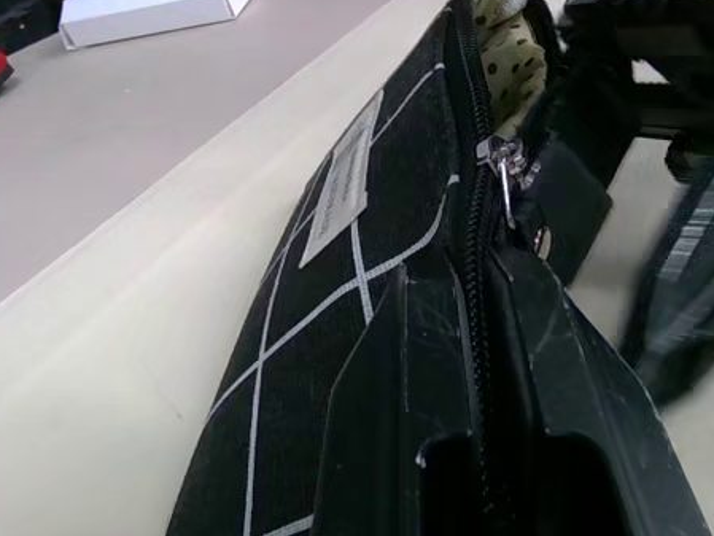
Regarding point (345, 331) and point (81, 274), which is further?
point (81, 274)

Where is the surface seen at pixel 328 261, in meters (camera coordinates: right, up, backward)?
(-0.006, 0.002, -0.148)

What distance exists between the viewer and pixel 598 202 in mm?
135

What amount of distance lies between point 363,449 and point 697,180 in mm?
78

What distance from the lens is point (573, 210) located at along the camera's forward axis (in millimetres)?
128

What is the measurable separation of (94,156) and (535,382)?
0.392m

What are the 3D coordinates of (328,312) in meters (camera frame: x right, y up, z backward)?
(-0.006, -0.009, -0.137)

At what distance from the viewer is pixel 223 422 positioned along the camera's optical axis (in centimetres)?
16.0

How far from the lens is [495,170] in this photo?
10.7cm

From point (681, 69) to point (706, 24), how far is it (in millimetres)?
24

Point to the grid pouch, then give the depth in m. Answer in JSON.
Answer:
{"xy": [368, 250], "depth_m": 0.130}

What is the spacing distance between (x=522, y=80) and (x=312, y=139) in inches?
8.19

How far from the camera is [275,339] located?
156 mm

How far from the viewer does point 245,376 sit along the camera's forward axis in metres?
0.163

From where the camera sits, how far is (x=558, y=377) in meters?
0.066

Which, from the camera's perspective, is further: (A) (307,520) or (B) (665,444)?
(A) (307,520)

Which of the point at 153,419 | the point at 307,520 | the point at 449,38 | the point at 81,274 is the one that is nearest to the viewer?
the point at 307,520

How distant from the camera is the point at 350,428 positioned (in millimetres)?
68
